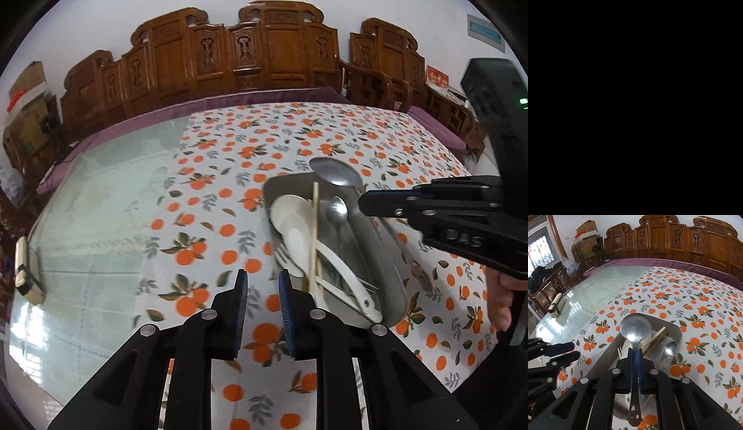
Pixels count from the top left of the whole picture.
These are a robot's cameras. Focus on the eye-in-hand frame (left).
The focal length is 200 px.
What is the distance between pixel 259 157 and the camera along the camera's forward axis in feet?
1.25

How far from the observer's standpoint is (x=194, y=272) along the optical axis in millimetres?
241

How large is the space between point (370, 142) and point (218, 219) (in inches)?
15.83

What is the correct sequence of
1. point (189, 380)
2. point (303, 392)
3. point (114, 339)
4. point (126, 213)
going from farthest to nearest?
1. point (126, 213)
2. point (114, 339)
3. point (303, 392)
4. point (189, 380)

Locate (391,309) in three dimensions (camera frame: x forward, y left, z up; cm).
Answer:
(17.3, -13.7, -9.0)

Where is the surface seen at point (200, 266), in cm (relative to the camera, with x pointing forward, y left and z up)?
(24.7, 8.1, -5.2)

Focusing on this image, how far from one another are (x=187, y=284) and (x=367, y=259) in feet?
0.75

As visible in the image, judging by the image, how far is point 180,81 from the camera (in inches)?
37.26

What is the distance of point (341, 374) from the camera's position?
4.6 cm

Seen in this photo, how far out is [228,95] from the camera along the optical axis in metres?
0.98

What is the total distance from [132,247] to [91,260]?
10.0 cm

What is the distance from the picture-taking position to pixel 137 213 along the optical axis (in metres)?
0.32

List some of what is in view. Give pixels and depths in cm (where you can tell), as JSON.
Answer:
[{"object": "glass-topped table", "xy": [99, 215]}, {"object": "tablecloth", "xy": [230, 158], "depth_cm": 38.3}, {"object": "small metal spoon", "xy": [337, 212], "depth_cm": 27.3}, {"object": "grey metal tray", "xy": [389, 264], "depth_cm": 18.3}]

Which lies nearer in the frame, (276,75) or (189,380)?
(189,380)

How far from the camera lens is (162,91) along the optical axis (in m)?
0.96

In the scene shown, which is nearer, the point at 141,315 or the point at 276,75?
the point at 141,315

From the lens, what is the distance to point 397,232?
0.863ft

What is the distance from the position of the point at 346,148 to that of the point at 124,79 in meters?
1.44
